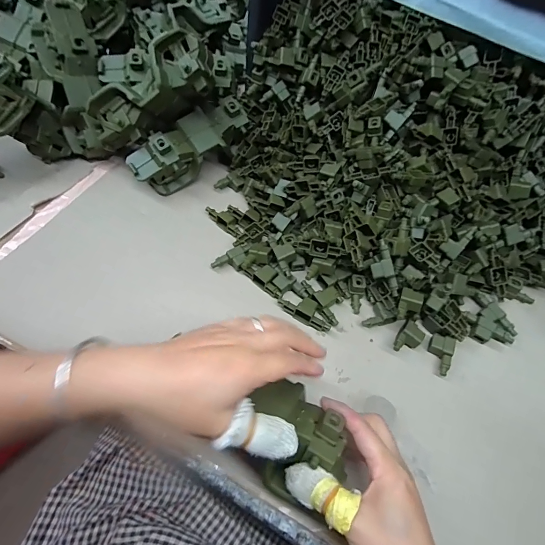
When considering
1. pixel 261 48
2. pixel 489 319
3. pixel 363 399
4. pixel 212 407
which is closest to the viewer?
pixel 212 407

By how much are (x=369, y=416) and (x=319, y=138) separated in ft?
1.260

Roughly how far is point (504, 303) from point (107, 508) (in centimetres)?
57.2

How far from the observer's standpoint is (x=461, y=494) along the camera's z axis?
334 mm

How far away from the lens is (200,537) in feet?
1.406

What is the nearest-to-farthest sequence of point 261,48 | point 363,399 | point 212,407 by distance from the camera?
point 212,407 < point 363,399 < point 261,48

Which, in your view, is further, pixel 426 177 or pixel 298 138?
pixel 298 138

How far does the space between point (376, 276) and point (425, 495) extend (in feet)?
0.734

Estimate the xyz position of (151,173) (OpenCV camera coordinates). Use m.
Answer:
(-0.168, -0.138, 0.473)

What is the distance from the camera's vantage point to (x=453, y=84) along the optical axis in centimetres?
43.7

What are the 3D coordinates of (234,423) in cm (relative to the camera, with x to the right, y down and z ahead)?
(-2.5, 10.1, 22.6)

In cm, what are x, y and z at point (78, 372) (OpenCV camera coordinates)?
(-12.7, 6.6, 22.4)

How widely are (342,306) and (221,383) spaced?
234mm

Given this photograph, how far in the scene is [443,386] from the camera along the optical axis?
0.384 meters

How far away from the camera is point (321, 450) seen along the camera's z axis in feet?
0.875

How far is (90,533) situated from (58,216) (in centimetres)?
40.6

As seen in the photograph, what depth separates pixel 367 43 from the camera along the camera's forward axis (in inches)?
18.69

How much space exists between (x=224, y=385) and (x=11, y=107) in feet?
1.578

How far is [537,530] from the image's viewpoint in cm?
32.7

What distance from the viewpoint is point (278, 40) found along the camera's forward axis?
0.509 metres

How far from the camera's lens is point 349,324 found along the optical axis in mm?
416

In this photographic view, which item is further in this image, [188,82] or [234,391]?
[188,82]
